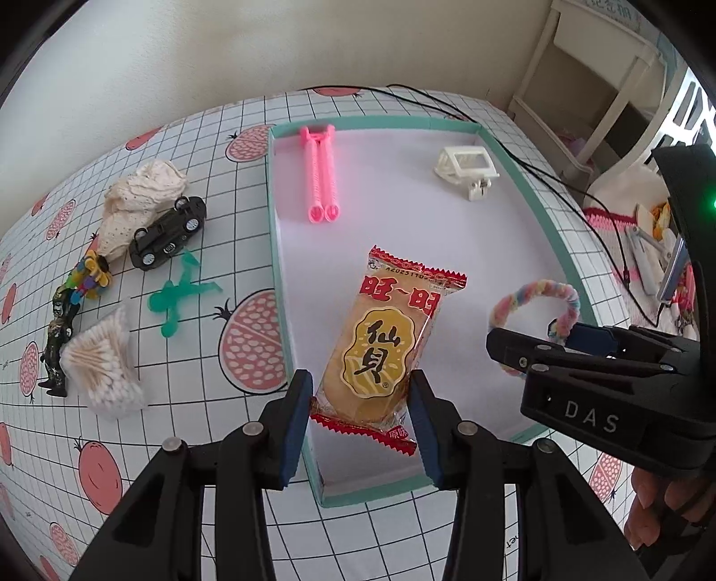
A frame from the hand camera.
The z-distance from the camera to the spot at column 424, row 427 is 3.4 inches.
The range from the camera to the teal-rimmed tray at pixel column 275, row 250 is 7.1 inches.
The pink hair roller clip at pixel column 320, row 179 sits 7.8 inches from the camera.
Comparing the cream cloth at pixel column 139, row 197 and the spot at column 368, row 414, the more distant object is the cream cloth at pixel column 139, row 197.
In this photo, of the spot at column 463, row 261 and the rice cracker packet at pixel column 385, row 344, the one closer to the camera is the rice cracker packet at pixel column 385, row 344.
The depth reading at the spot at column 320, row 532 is 5.2 inches.
